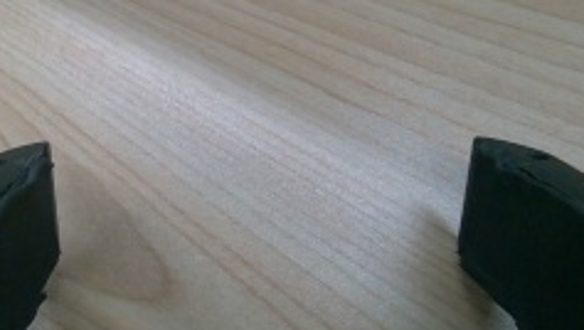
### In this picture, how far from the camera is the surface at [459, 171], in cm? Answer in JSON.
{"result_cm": 11.7}

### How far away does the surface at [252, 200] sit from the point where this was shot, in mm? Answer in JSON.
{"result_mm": 110}

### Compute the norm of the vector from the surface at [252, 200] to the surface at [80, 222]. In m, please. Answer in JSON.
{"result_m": 0.035}

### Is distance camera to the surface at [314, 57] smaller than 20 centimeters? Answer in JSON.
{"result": true}

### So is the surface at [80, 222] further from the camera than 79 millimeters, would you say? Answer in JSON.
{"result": true}

